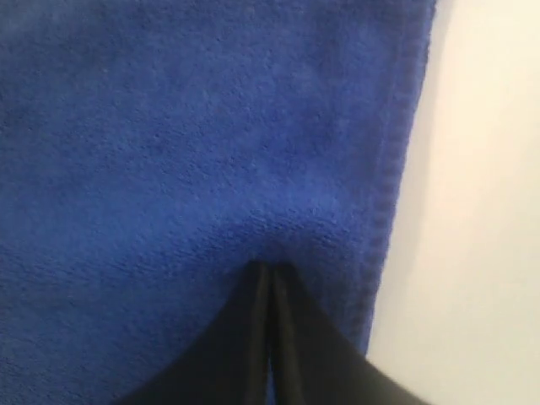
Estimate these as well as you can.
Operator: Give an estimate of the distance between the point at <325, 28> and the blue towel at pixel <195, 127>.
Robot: about 0.045 m
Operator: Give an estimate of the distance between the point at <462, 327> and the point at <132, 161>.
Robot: about 0.103 m
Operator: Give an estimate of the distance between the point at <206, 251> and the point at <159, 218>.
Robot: about 0.016 m
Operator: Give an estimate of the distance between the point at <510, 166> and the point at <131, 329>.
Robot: about 0.114 m
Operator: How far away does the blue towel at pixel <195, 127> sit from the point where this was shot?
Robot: about 0.117 m
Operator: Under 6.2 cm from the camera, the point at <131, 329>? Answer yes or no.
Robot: no
